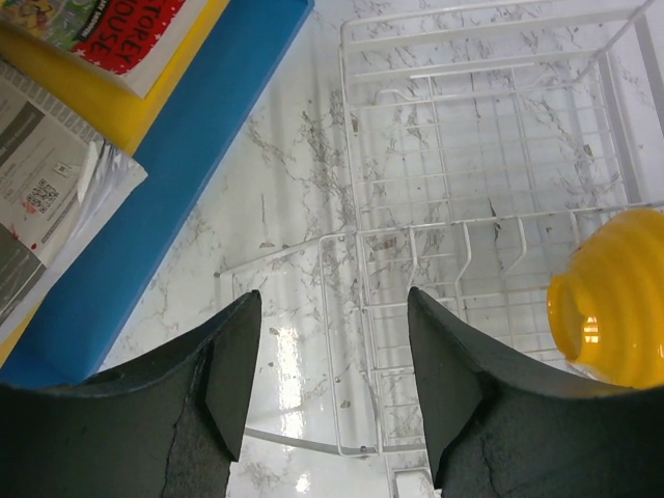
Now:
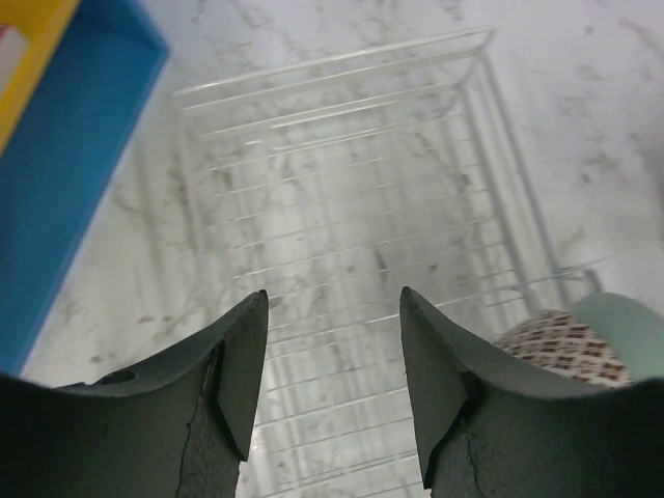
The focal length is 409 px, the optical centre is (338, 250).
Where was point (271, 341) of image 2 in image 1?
[381, 281]
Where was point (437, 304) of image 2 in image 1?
[546, 265]
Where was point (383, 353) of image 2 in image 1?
[488, 304]
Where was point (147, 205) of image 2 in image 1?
[278, 142]
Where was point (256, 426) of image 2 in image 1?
[359, 356]
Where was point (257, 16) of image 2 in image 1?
out of view
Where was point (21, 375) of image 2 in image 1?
[152, 279]
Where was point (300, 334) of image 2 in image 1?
[409, 276]
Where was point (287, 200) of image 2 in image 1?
[409, 151]
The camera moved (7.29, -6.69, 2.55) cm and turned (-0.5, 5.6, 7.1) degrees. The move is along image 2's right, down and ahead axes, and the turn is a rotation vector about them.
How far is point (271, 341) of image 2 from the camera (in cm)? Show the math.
Same point in image 1: (381, 281)
Lens distortion: small
Corrected for the turn = (381, 281) rotated by (0.5, -5.6, -7.1) degrees = (344, 274)
Parallax in x = 344 - 271 = 73 px
Pixels from centre = 344 - 338 = 6 px
Depth = (focal length * move right - pixels from centre * move ahead) / parallax = (409 * 7.29 - 6 * 2.55) / 73 = (2981.61 - 15.3) / 73 = 2966.31 / 73 = 40.6 cm
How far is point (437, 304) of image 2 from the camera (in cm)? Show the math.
Same point in image 1: (546, 265)
Lens distortion: small
Corrected for the turn = (546, 265) rotated by (0.5, -5.6, -7.1) degrees = (498, 239)
Parallax in y = 239 - 304 = -65 px
Pixels from centre = 239 - 250 = -11 px
Depth = (focal length * move down - pixels from centre * move ahead) / parallax = (409 * (-6.69) - (-11) * 2.55) / (-65) = (-2736.21 - (-28.05)) / (-65) = -2708.16 / (-65) = 41.7 cm
